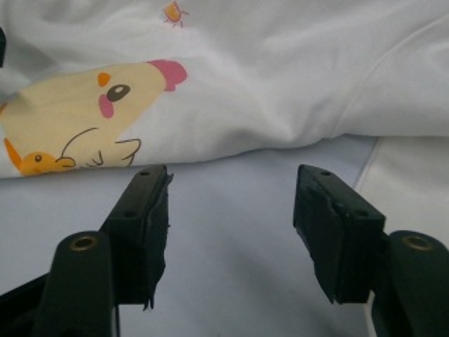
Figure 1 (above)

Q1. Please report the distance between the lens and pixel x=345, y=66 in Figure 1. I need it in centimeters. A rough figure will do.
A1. 18 cm.

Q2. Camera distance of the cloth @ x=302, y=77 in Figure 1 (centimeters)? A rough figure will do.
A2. 18 cm.

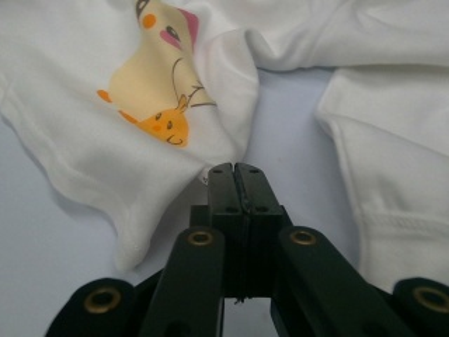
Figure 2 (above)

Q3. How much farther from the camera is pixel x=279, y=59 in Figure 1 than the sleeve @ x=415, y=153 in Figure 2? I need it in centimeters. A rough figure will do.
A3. 6 cm.

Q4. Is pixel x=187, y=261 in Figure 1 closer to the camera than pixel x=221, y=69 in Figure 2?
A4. Yes.

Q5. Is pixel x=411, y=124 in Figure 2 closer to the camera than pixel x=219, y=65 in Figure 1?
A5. Yes.

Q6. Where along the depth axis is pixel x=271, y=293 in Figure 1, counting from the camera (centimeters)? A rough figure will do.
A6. 13 cm.

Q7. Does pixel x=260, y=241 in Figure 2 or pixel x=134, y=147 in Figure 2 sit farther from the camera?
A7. Pixel x=134, y=147 in Figure 2.

